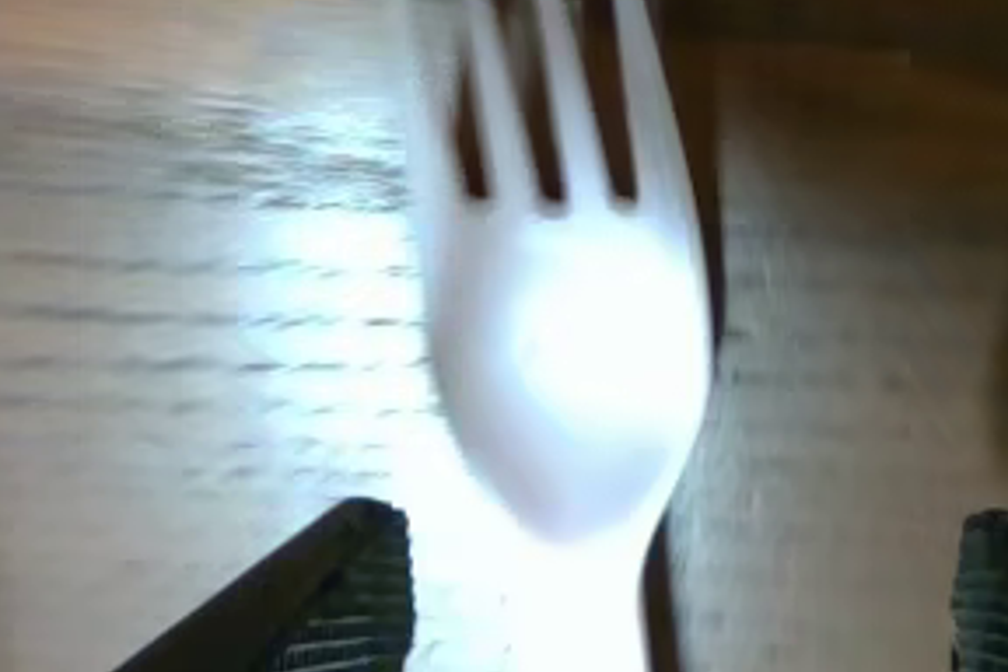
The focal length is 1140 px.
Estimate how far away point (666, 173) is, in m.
0.098
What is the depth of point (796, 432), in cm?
10.9
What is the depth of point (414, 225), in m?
0.101
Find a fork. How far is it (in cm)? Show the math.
Location: (565, 281)
Opposite edges: (444, 402), (708, 369)
Apparent span = sqrt((708 - 444)^2 + (402 - 369)^2) = 266 px
Actual span: about 2.5 cm
Distance = focal length * actual span / apparent span = 1140 * 2.5 / 266 = 10.7 cm
